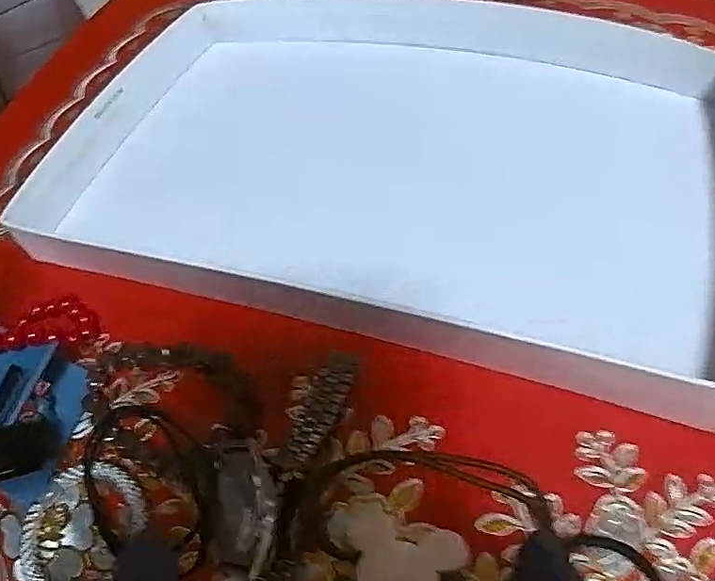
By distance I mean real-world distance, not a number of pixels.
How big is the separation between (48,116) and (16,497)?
0.975 ft

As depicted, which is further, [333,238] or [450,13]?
[450,13]

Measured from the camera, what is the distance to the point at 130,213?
28.1 centimetres

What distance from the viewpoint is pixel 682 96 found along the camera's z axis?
0.275m

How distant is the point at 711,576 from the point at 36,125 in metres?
0.471

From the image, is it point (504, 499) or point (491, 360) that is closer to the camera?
point (504, 499)

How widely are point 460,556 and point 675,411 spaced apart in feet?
0.285

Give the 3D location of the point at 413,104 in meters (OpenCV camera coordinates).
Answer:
(0.029, -0.098, 0.293)

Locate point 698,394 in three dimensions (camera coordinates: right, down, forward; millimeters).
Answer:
(105, 28, 155)

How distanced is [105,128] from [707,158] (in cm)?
32.4

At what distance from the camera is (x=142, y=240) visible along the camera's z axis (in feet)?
0.873

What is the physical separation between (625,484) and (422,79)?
0.760 feet

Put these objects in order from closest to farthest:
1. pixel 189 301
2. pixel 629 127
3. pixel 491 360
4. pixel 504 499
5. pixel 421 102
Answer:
1. pixel 504 499
2. pixel 491 360
3. pixel 189 301
4. pixel 629 127
5. pixel 421 102

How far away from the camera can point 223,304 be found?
0.775 feet

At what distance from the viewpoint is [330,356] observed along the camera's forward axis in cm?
21.2

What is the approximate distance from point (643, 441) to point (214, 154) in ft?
0.793

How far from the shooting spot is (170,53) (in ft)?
1.145

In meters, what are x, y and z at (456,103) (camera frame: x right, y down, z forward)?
(0.051, -0.099, 0.289)

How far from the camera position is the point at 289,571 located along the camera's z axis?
16.4 cm

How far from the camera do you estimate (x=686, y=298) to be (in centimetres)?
20.3

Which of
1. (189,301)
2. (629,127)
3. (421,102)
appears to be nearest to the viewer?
(189,301)

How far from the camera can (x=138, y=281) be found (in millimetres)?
252

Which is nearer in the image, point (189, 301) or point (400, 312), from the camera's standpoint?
point (400, 312)
